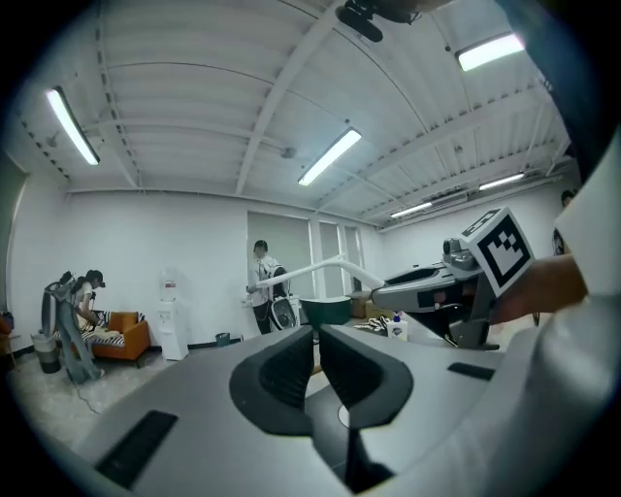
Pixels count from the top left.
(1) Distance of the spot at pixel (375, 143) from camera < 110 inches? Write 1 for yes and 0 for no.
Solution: 1
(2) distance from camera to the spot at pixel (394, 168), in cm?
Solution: Close to 222.0 centimetres.
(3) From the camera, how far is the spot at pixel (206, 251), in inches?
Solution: Somewhere near 84.2 inches.
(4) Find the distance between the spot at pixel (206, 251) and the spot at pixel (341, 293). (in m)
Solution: Around 3.218 metres, point to point.
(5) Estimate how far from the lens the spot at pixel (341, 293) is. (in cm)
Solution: Somewhere near 375.2 centimetres.
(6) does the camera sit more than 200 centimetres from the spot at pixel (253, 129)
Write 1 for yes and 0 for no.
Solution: 0
